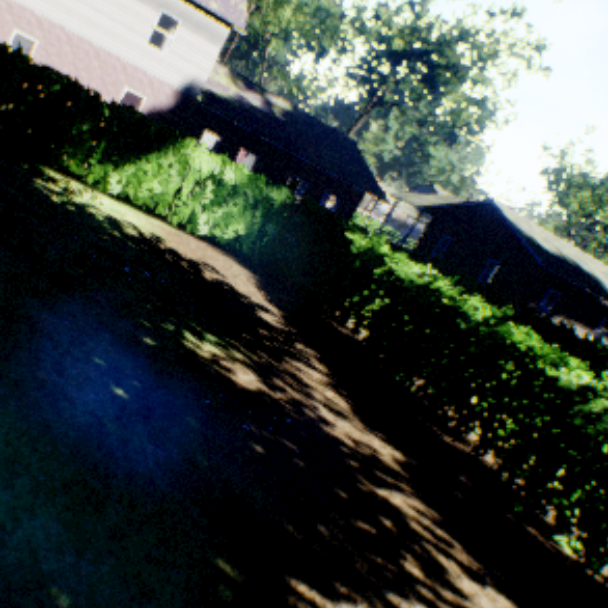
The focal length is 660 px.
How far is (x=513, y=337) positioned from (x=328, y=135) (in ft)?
87.5

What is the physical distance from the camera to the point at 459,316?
513 inches

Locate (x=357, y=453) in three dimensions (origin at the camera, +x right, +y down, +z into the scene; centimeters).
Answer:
(64, 196, 901)

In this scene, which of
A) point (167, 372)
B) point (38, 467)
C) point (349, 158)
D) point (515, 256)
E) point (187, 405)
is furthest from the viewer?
point (515, 256)

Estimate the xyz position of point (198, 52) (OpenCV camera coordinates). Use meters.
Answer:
(-4.75, -10.99, 28.58)

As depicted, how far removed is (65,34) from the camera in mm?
26114

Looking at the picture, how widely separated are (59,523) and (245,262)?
14289mm

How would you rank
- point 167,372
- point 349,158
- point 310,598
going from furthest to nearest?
point 349,158 > point 167,372 > point 310,598

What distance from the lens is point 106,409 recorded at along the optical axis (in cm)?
623

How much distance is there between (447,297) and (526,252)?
2972 cm

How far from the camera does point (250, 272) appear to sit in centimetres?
1724

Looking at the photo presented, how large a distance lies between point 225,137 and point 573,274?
22.6 metres

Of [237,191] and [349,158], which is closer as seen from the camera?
[237,191]

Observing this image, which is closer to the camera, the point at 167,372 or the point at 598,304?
the point at 167,372

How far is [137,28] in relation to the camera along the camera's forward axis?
27.2 metres

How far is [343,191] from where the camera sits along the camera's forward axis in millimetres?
34003

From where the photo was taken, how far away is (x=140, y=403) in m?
6.76

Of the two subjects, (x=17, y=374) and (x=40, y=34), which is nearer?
(x=17, y=374)

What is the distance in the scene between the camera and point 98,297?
9089mm

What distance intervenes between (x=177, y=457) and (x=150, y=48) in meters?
25.4

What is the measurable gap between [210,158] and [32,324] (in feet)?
35.1

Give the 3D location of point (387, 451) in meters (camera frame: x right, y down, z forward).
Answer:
(1.09, 2.08, 9.75)

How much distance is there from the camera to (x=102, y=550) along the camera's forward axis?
438 cm
